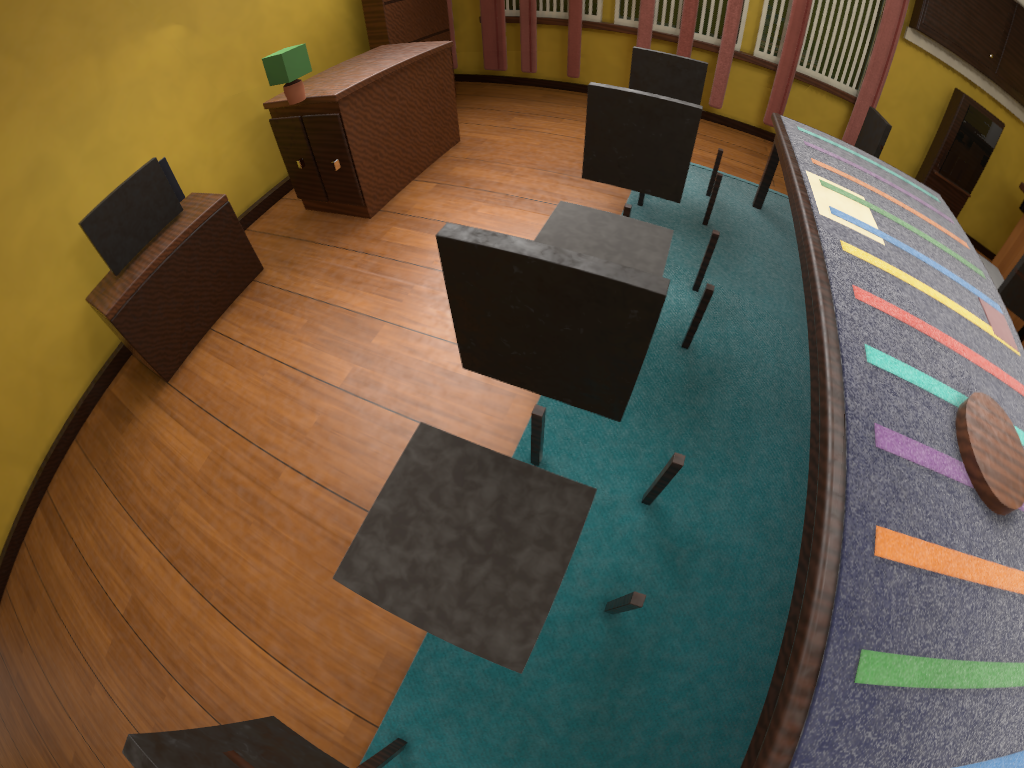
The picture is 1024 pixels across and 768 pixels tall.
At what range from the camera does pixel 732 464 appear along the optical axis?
1521mm

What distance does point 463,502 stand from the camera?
41.05 inches

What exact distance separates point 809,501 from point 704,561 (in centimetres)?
57.4

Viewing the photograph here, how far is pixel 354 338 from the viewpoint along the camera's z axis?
196.2 centimetres

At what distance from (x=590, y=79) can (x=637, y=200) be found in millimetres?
2422

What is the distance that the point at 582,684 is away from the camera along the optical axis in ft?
3.668

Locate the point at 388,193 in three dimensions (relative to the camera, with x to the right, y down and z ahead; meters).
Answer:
(-0.838, -1.293, 2.597)

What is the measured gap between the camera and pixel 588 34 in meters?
3.299

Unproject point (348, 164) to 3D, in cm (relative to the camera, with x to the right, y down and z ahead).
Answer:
(-96.9, -130.1, 215.3)

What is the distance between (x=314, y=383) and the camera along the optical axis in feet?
5.980

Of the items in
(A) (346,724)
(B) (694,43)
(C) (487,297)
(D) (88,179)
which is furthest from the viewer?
(B) (694,43)

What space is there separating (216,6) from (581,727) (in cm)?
423.7

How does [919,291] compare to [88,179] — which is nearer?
[919,291]

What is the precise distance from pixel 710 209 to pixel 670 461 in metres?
1.875

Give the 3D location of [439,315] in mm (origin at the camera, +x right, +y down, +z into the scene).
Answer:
(-352, -332, 2020)

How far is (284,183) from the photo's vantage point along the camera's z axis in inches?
110.27

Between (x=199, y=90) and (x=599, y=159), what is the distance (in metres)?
2.641

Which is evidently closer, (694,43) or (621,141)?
(621,141)

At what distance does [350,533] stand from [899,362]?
6.361 feet

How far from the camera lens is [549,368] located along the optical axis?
3.462 feet

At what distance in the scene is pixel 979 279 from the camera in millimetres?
1150

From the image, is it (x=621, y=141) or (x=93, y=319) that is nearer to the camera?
(x=621, y=141)

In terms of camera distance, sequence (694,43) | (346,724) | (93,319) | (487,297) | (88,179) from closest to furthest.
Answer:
1. (487,297)
2. (346,724)
3. (88,179)
4. (93,319)
5. (694,43)
